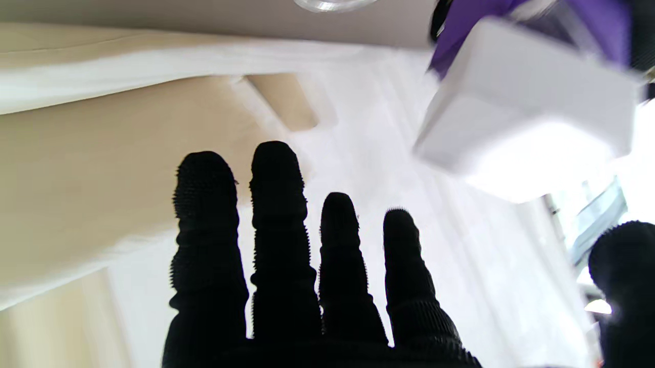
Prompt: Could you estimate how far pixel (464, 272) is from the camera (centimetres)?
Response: 58.7 cm

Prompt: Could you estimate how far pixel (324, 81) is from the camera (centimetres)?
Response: 54.0 cm

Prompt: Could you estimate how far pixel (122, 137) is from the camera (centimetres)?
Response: 35.1 cm

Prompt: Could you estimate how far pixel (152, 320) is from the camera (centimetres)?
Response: 30.9 cm

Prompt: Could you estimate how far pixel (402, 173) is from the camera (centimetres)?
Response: 57.4 cm

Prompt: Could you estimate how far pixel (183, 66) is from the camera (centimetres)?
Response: 40.1 cm

